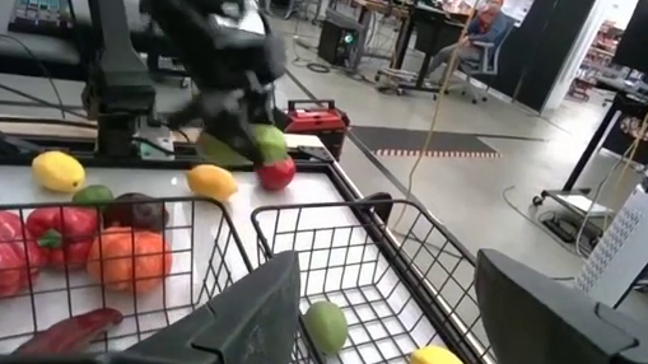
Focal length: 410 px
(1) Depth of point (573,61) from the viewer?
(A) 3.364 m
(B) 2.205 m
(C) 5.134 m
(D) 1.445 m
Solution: C
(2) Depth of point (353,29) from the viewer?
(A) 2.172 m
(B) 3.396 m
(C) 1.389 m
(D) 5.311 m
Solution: D
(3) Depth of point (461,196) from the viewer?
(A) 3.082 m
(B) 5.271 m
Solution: A
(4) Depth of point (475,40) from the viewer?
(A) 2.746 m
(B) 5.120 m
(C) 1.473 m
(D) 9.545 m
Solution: B
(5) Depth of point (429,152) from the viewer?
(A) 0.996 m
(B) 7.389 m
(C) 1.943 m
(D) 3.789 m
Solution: D
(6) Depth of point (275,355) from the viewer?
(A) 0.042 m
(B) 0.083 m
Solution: B
